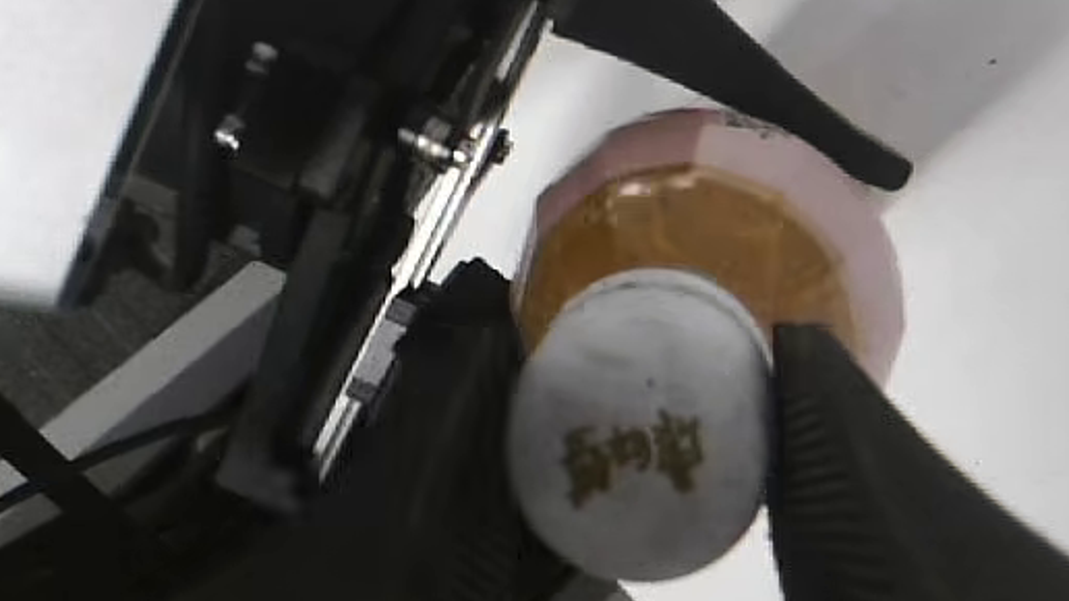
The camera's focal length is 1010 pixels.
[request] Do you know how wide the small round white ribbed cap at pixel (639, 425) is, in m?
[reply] 0.026
